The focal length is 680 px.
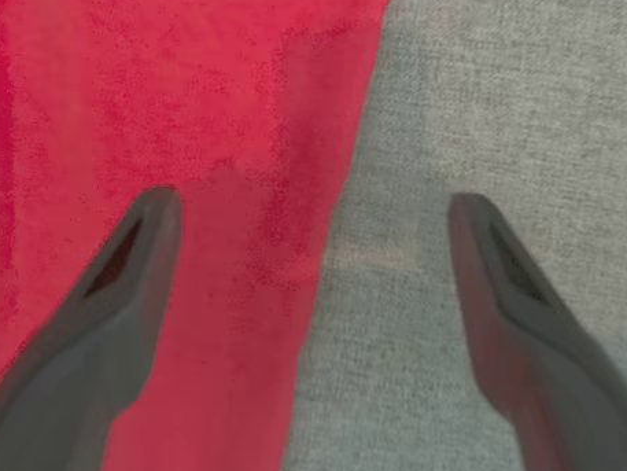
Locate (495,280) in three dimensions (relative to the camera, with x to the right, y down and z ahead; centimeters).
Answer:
(2.4, 0.6, 9.1)

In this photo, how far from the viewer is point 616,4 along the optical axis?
0.152m

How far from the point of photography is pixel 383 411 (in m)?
0.167

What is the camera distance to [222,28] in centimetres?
15.5

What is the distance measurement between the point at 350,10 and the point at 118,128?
6.2 cm

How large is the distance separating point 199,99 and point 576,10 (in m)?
0.091

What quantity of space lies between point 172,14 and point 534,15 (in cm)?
8.5

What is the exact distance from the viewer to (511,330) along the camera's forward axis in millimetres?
85

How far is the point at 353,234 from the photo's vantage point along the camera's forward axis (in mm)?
161

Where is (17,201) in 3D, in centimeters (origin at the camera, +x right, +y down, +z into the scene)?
(-7.2, -0.8, 16.2)

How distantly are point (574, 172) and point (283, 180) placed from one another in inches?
2.67

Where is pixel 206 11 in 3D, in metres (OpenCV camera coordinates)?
(-0.025, -0.053, 0.155)

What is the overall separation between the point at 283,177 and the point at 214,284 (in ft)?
0.100

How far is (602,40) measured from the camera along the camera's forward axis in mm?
154

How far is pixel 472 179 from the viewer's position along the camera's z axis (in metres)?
0.158

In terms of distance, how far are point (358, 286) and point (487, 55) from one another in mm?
62

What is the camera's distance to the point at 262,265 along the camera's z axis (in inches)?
6.39

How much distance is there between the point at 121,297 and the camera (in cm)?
8.4
